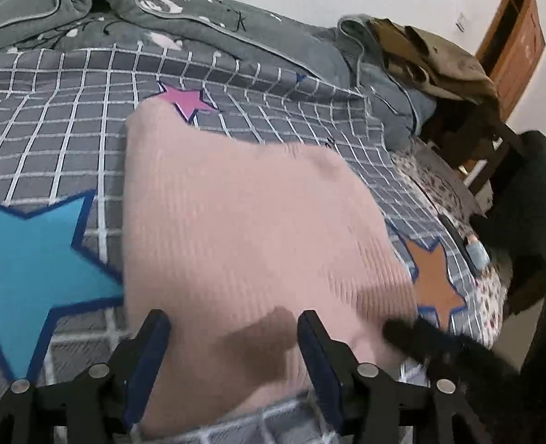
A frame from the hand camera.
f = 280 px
How much distance lies between pixel (88, 236) and pixel (421, 312), point to point (centimetres)? Leave out the unit.
Answer:
32
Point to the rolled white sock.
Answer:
not in view
Find how much deeper pixel (196, 45) is than pixel (324, 262) in this image. (Unit: centimetres) Leave out the unit.
Answer:
24
